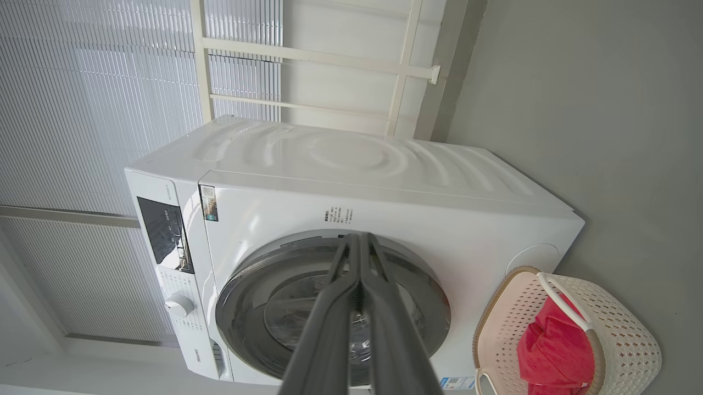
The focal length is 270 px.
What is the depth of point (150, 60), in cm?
110.8
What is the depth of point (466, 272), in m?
0.505
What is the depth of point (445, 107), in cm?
103.0
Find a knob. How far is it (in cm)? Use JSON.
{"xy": [179, 305], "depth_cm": 54.4}
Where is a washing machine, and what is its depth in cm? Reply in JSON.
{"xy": [257, 190], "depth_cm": 42.3}
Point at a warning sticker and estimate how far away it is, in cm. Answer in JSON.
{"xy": [340, 214], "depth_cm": 44.1}
